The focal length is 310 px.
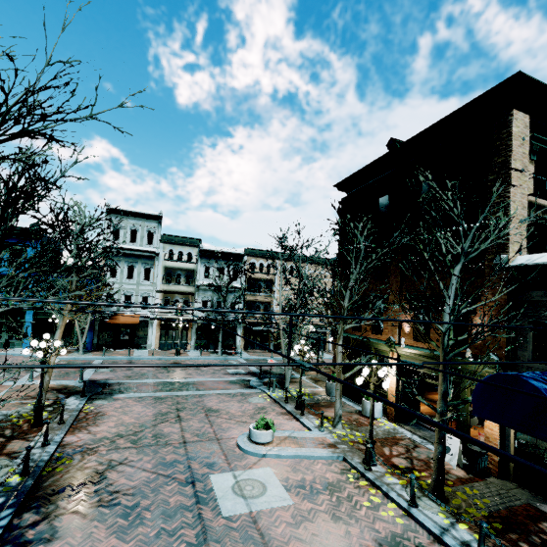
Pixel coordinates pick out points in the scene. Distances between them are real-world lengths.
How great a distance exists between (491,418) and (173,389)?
16691mm

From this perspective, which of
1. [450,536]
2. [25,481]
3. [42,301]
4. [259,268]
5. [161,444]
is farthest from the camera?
[259,268]

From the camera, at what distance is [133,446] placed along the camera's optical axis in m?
11.4

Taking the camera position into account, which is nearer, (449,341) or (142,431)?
(449,341)

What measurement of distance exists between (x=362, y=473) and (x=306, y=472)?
1.90 meters

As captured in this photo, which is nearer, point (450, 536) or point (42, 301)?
point (42, 301)

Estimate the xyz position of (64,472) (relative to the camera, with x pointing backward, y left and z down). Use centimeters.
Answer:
(-944, 650, 622)

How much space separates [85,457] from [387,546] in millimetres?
9739

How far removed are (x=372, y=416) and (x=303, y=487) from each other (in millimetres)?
3416

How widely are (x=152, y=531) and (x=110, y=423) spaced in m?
7.40

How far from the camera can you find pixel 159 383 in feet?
65.9

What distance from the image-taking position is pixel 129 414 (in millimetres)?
14589

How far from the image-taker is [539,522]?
27.0ft

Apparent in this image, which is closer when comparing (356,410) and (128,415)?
(128,415)

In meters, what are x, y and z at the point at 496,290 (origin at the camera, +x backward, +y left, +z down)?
(-11.37, -8.12, 0.68)

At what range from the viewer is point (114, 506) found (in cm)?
805

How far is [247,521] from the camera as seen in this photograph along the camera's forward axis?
779 centimetres

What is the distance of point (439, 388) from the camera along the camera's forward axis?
9233mm

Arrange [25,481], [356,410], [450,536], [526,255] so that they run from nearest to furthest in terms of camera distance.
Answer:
[450,536] → [25,481] → [526,255] → [356,410]

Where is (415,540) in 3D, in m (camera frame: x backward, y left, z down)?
(-7.45, -3.52, 6.69)

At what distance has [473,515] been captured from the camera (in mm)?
8355

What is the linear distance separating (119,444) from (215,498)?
16.5 feet

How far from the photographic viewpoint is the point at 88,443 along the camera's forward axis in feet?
37.5
